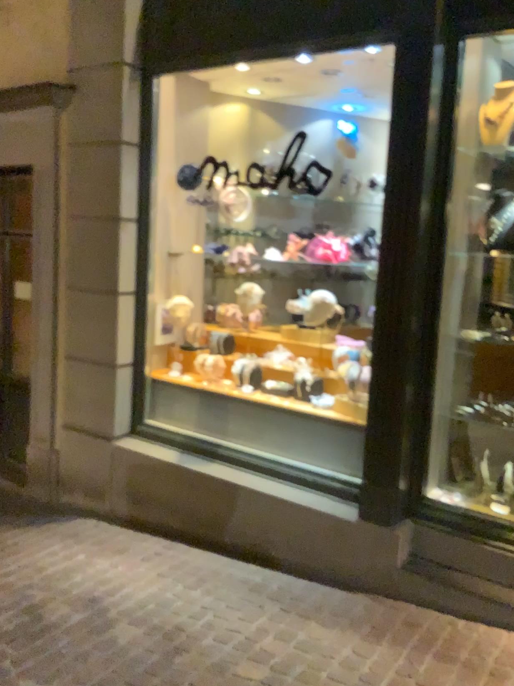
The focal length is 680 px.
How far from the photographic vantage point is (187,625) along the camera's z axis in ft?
10.2

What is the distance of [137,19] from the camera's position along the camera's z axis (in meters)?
4.11

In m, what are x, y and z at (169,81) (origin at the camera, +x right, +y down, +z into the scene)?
(-0.59, -1.76, 4.49)

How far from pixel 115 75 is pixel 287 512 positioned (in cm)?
284

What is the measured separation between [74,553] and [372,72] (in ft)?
11.0

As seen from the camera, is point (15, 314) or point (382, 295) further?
point (15, 314)

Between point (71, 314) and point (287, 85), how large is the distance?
2.10 metres

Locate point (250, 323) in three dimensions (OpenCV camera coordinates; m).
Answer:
(-0.05, -0.14, 4.73)

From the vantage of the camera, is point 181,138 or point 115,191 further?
point 181,138

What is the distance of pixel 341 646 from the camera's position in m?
2.91

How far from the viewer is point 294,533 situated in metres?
3.65

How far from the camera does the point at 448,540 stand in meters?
3.33

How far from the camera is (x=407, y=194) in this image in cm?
319

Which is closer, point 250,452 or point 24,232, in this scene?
point 250,452

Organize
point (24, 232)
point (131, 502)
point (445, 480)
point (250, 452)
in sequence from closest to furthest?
point (445, 480) → point (250, 452) → point (131, 502) → point (24, 232)

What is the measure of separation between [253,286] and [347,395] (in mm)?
1232

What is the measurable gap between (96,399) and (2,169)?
5.88 ft

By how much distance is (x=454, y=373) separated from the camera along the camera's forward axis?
12.2 ft

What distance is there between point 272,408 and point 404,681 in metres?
1.77

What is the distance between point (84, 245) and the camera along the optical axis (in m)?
4.47

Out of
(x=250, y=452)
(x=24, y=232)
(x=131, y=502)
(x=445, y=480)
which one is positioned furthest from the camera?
(x=24, y=232)

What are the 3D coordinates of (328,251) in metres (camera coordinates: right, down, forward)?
(0.43, -0.55, 4.02)

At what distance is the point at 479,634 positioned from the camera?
2987 millimetres
